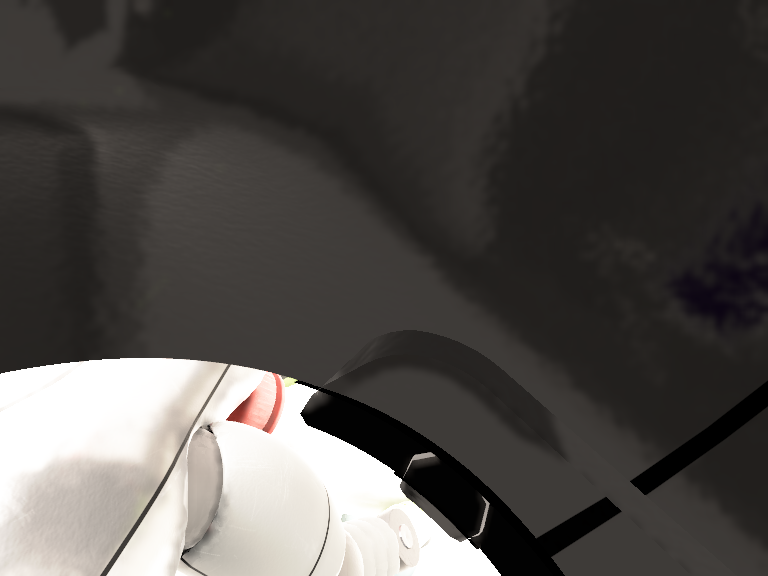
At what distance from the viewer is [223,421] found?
10.0 cm

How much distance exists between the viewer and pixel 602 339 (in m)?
0.023

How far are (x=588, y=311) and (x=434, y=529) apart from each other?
19.4 centimetres

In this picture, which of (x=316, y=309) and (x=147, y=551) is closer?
(x=316, y=309)

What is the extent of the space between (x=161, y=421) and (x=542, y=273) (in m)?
0.079

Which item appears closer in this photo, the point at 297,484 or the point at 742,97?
the point at 742,97

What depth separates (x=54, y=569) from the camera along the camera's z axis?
6.1cm

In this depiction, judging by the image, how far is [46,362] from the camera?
1.6 centimetres

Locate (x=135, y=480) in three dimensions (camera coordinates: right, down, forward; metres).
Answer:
(-0.038, 0.029, 0.074)

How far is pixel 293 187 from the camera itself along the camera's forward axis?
0.100 ft

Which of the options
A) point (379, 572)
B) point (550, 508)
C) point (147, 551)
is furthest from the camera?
point (379, 572)

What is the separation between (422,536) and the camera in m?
0.157

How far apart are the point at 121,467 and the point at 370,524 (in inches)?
3.24

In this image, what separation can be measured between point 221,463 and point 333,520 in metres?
0.031

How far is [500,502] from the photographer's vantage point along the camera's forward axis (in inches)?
0.71

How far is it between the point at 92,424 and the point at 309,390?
0.269 feet

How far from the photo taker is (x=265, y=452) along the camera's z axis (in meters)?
0.097

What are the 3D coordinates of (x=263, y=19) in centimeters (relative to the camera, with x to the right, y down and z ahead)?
(-0.9, -1.9, 3.4)

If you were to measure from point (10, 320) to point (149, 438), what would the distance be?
0.072m

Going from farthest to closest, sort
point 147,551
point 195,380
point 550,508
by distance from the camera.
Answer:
point 195,380 > point 147,551 > point 550,508

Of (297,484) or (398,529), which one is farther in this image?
(398,529)

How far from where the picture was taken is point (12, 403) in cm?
8.0

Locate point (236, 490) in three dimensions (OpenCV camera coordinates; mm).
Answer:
(-27, 37, 89)
